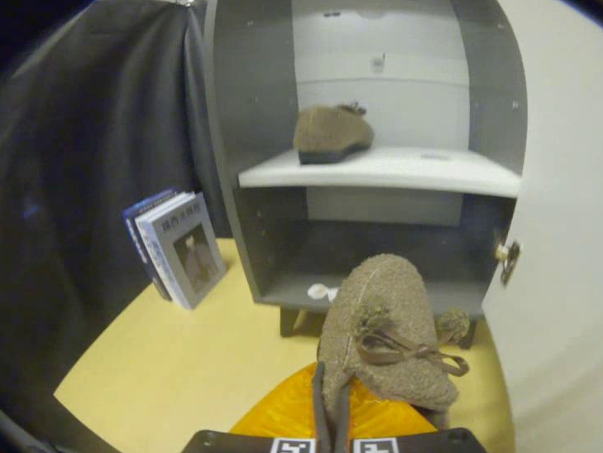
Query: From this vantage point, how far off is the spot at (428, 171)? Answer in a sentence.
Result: The camera sees the spot at (428, 171) at a depth of 0.269 m.
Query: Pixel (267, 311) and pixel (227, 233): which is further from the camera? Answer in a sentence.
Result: Looking at pixel (267, 311) and pixel (227, 233), the one further back is pixel (227, 233).
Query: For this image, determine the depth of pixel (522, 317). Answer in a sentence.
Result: From the viewpoint of this photo, pixel (522, 317) is 0.200 m away.
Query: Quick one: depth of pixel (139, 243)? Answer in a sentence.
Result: The camera's distance to pixel (139, 243) comes out to 0.527 m.
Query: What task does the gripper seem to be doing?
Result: It seems to be putting a brown fuzzy shoe into a small cabinet, or taking it out.
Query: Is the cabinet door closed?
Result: No, it's open.
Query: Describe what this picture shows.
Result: A gripper with orange fingers holds a brown fuzzy shoe with a bow in front of an open grey cabinet with a similar shoe on its white shelf, and books stand to the left on a yellowish surface by a dark curtain.
